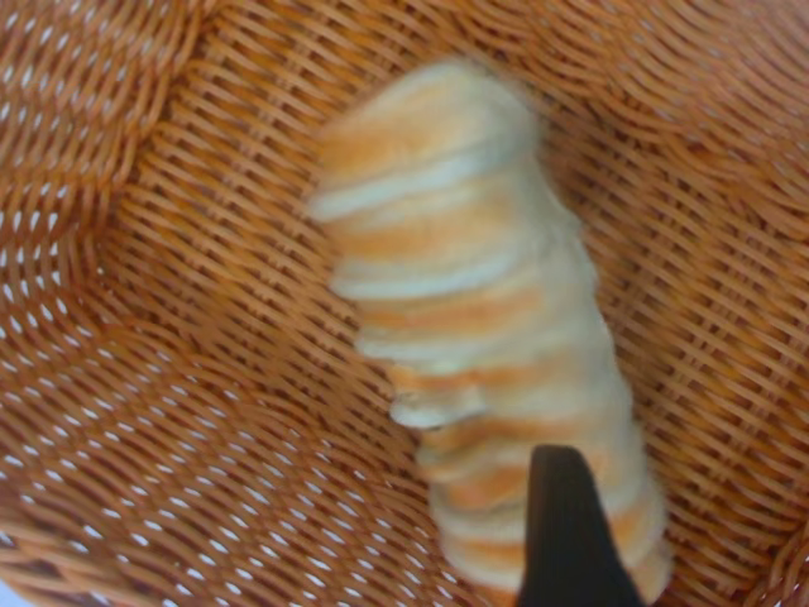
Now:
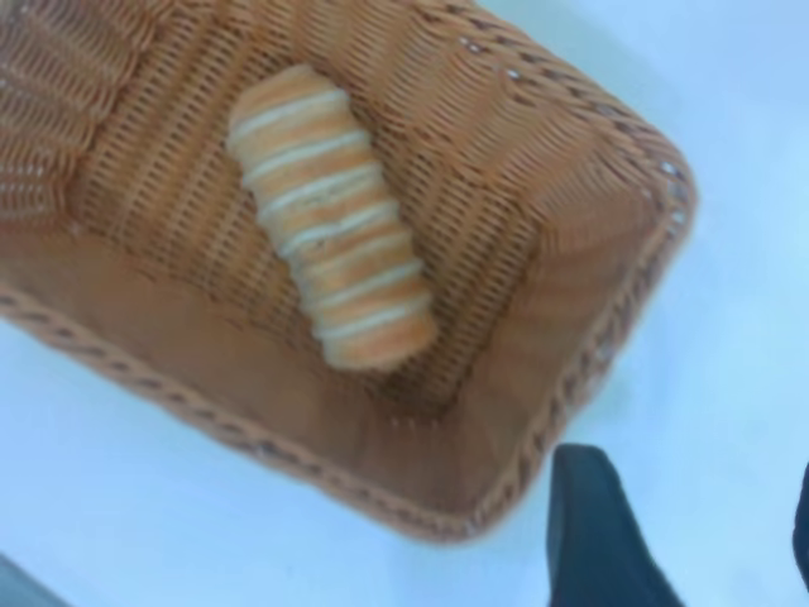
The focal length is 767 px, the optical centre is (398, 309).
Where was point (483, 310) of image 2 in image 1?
[787, 460]
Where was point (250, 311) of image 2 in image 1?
[379, 441]
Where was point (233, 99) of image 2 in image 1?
[355, 92]
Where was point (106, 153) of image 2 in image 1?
[156, 186]
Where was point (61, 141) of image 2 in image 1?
[81, 171]
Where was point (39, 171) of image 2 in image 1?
[50, 219]
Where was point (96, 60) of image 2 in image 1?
[126, 31]
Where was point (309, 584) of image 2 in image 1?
out of view
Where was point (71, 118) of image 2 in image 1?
[93, 134]
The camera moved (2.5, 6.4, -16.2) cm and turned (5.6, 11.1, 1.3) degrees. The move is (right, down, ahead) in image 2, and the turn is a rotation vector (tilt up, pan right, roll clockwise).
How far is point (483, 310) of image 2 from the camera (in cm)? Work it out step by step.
Match in image 1: (787, 460)
Lens distortion: small
Corrected for the turn = (787, 460) rotated by (-5.6, -11.1, -1.3) degrees = (625, 518)
Disparity in y = 518 - 310 = 208 px
Pixels from centre = 518 - 309 = 209 px
Depth = (focal length × move down - pixels from centre × move ahead) / disparity = (767 × 6.4 - 209 × (-16.2)) / 208 = (4908.8 - (-3385.8)) / 208 = 8294.6 / 208 = 39.9 cm
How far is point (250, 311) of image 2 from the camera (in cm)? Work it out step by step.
Match in image 1: (379, 441)
Lens distortion: small
Corrected for the turn = (379, 441) rotated by (-5.6, -11.1, -1.3) degrees = (230, 526)
Disparity in y = 526 - 311 = 215 px
Pixels from centre = 526 - 309 = 217 px
Depth = (focal length × move down - pixels from centre × move ahead) / disparity = (767 × 6.4 - 217 × (-16.2)) / 215 = (4908.8 - (-3515.4)) / 215 = 8424.2 / 215 = 39.2 cm
